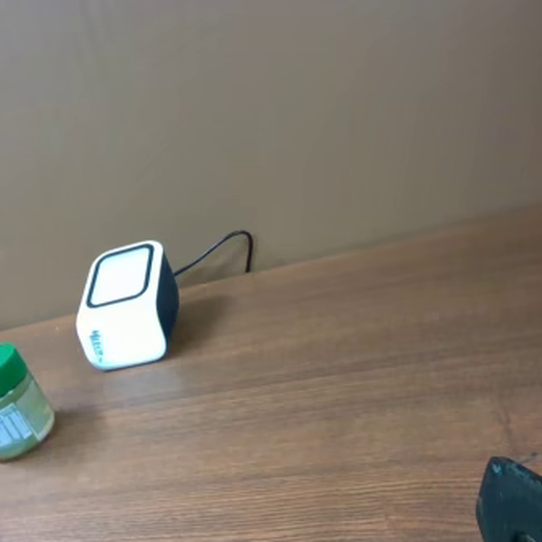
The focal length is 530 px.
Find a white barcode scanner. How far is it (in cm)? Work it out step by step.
Location: (129, 297)
Opposite edges: (78, 314), (178, 296)
Size in the image = √((178 - 78)² + (314 - 296)²) = 102 px
Real size ≈ 10.5 cm
Distance from the camera = focal length × real size / size in the image = 530 × 10.5 / 102 = 54.6 cm
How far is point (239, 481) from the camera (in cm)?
34.8
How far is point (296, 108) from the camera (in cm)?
55.7
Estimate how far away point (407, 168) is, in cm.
57.0
